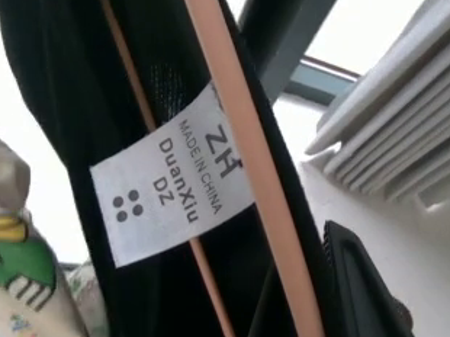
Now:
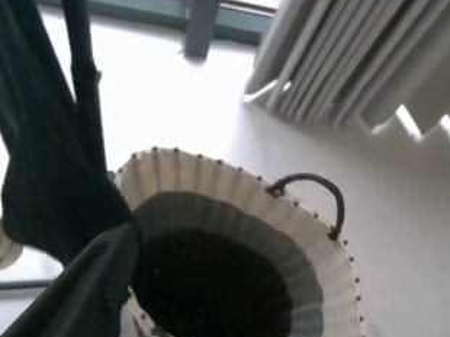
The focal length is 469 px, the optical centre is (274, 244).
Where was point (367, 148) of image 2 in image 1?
[419, 226]
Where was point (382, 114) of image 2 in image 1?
[440, 195]
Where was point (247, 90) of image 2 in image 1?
[307, 151]
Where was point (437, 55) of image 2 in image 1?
out of view
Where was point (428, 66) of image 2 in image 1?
out of view
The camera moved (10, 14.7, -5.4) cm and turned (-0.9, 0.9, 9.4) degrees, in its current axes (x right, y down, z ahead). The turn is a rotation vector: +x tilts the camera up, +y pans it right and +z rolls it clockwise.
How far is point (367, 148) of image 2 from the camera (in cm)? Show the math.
Match in image 1: (419, 226)
Lens distortion: small
Without the rotation = (419, 226) rotated by (0.9, -0.9, -9.4) degrees = (406, 196)
Shift in y = 196 - 148 = 48 px
Pixels from centre = 196 - 244 = -48 px
Depth = (focal length * move down - pixels from centre * move ahead) / shift = (469 * 14.7 - (-48) * (-5.4)) / 48 = (6894.3 - 259.2) / 48 = 6635.1 / 48 = 138.2 cm
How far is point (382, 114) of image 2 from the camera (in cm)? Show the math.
Match in image 1: (440, 195)
Lens distortion: small
Without the rotation = (440, 195) rotated by (0.9, -0.9, -9.4) degrees = (421, 162)
Shift in y = 162 - 114 = 48 px
Pixels from centre = 162 - 244 = -82 px
Depth = (focal length * move down - pixels from centre * move ahead) / shift = (469 * 14.7 - (-82) * (-5.4)) / 48 = (6894.3 - 442.8) / 48 = 6451.5 / 48 = 134.4 cm
